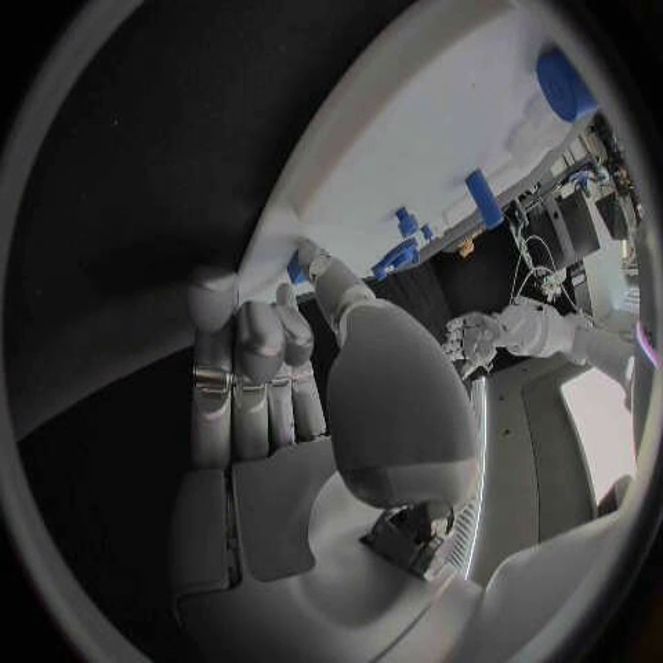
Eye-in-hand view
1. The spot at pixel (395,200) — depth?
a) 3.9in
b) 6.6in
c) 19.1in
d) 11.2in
a
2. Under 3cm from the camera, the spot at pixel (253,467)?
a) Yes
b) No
b
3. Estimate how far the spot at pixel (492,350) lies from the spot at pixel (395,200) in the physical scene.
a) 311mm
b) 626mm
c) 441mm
c
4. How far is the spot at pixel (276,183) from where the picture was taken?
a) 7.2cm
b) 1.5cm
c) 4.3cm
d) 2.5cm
a
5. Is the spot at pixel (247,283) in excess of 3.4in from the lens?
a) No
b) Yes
b
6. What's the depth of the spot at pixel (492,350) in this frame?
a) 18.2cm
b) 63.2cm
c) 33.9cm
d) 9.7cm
c
